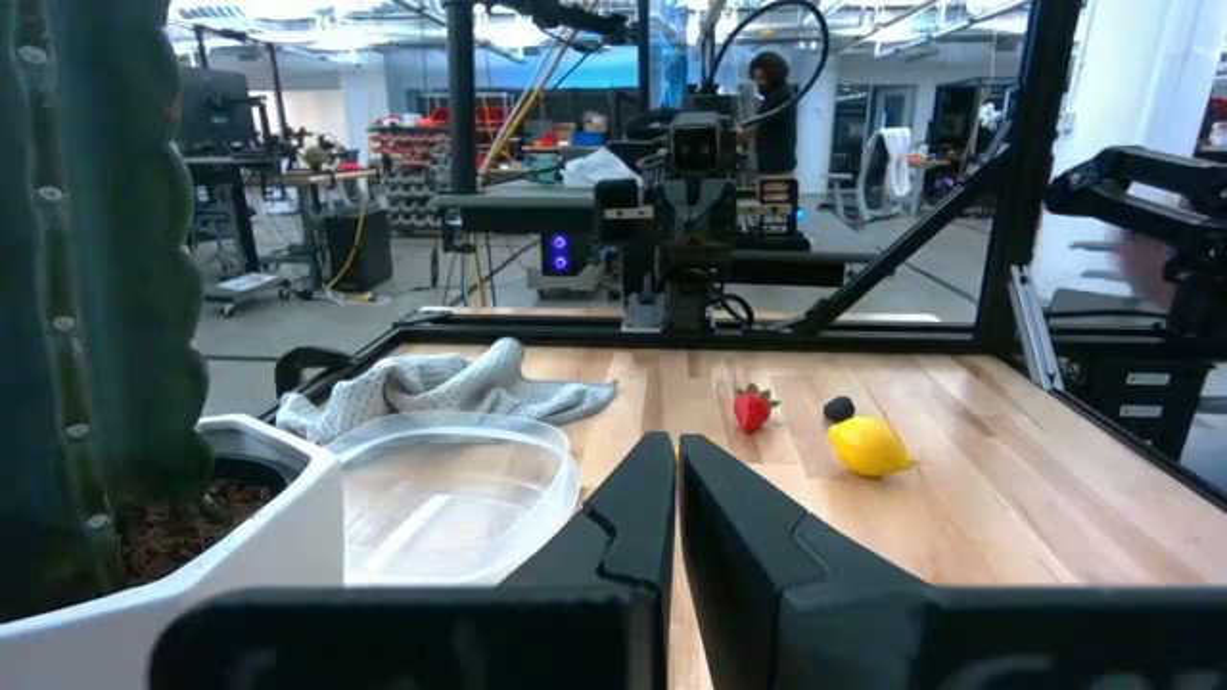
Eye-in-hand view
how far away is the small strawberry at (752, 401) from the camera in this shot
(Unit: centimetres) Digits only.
59.5

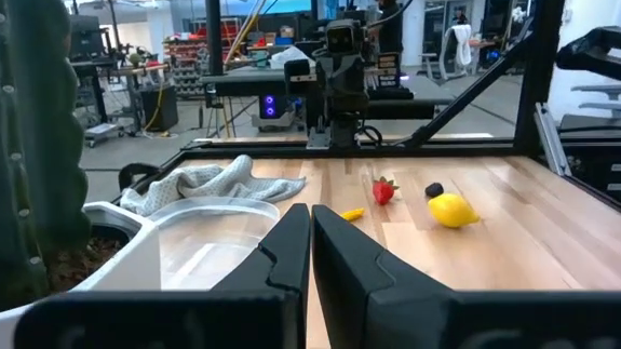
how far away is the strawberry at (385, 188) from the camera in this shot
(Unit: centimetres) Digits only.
58.4

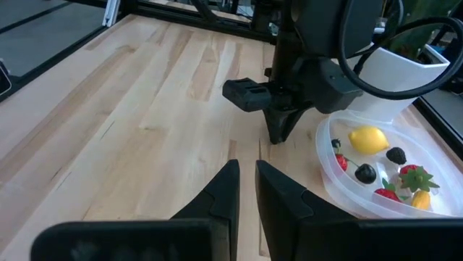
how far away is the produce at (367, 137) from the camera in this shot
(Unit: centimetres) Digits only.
35.3

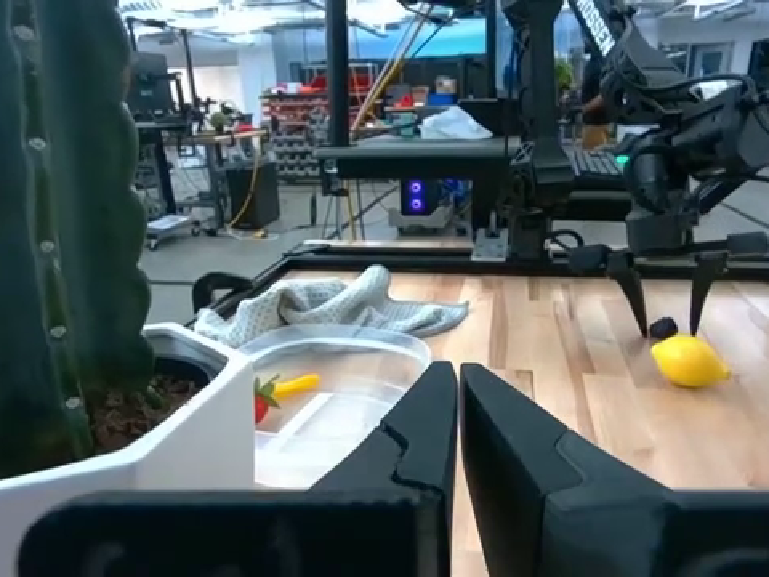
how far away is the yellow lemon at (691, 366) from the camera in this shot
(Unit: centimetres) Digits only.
46.9

